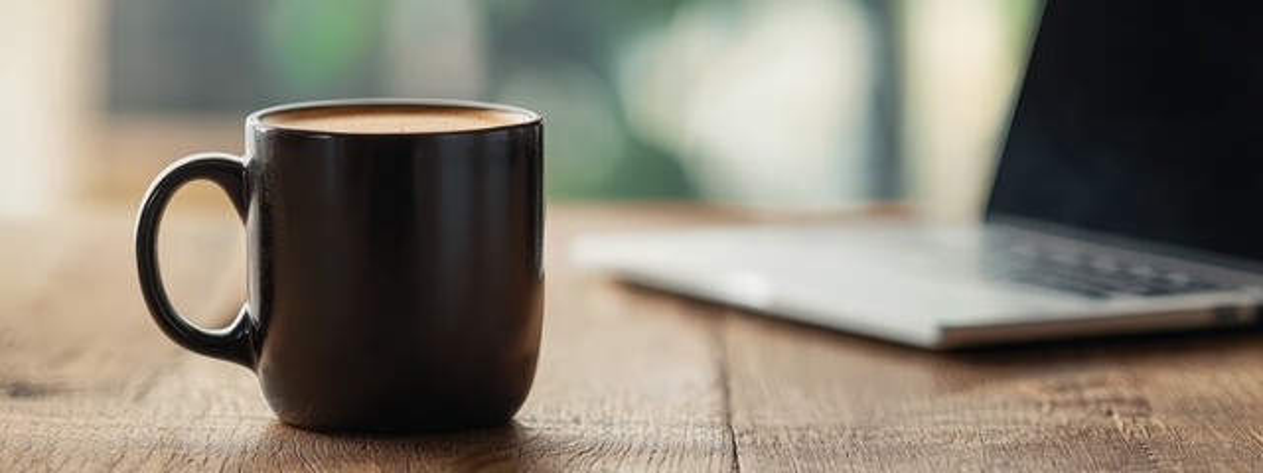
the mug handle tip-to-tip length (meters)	0.058
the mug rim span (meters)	0.086
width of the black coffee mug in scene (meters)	0.095
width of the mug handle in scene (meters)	0.034
